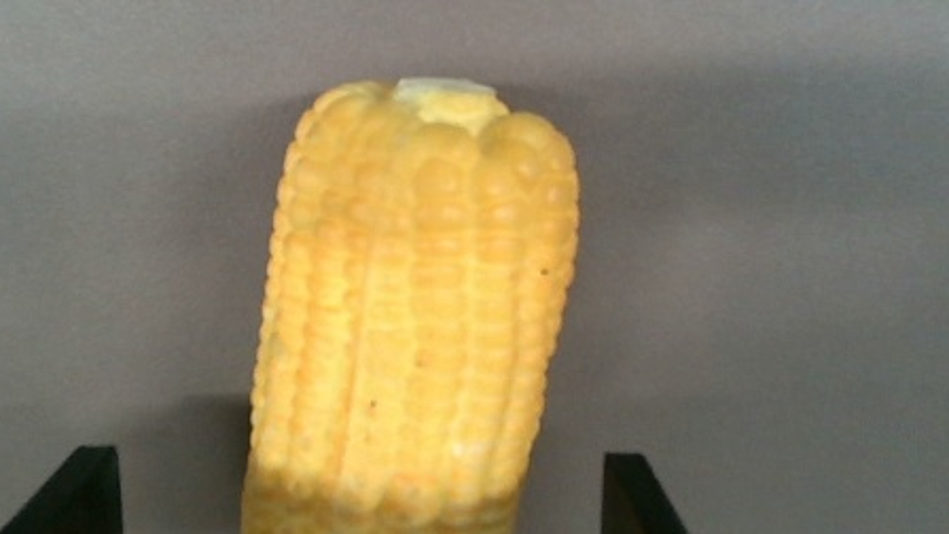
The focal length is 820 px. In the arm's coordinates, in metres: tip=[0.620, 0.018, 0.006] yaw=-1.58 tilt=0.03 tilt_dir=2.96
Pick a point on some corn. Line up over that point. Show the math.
Corn: pixel (424, 234)
Going straight down, the gripper lands at: (368, 471)
Offset right in the image ~ 0.012 m
Offset up in the image ~ 0.056 m
Image right, in the arm's axes = (cos(yaw), sin(yaw)) = (cos(-1.58), sin(-1.58)) = (-0.009, -1.000)
Image up, in the arm's axes = (-sin(yaw), cos(yaw)) = (1.000, -0.009)
Move = offset right * image right + offset up * image up = 0.012 * (-0.009, -1.000) + 0.056 * (1.000, -0.009) = (0.056, -0.013) m
Target = tip + move = (0.620, 0.018) + (0.056, -0.013) = (0.676, 0.005) m
Length of the move = sqrt(0.056**2 + (-0.013)**2) = 0.057 m
Lined up before moving (within 0.02 m)? 0.057 >= 0.02, so no
